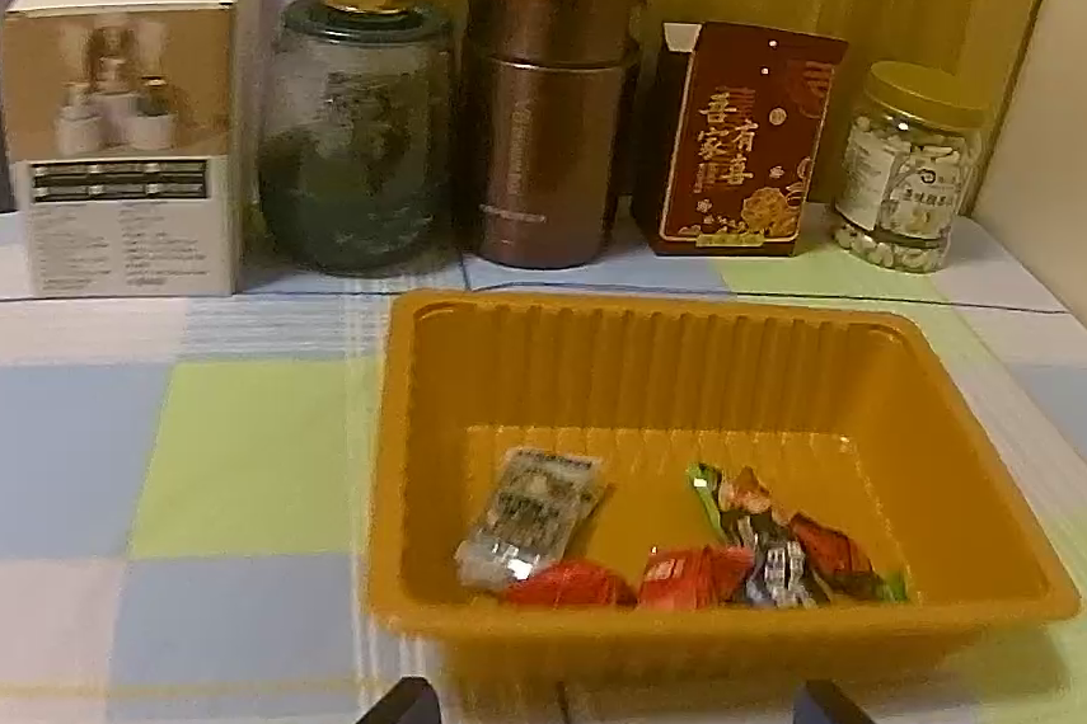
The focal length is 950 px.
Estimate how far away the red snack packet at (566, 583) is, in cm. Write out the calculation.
Physical span ≈ 4.3 cm
Opposite edges: (512, 583), (626, 583)
Span in the image = 626 - 512 = 114 px
Depth = focal length × physical span / span in the image = 950 × 4.3 / 114 = 35.8 cm
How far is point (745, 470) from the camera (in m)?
0.453
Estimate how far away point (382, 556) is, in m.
0.313
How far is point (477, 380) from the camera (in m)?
0.461
